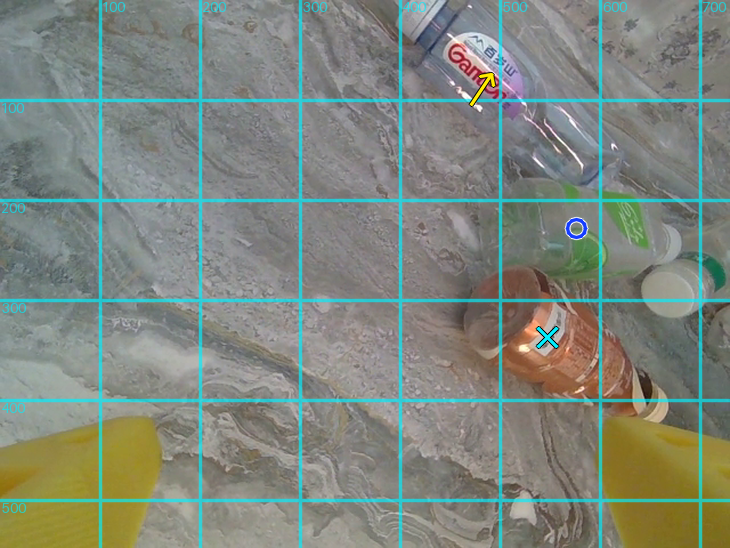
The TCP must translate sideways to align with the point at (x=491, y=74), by 0.07 m to the right.
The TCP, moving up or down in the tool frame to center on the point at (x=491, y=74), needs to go 0.06 m up.
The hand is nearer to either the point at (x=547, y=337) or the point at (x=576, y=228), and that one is the point at (x=547, y=337).
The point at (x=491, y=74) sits 0.28 m from the camera.
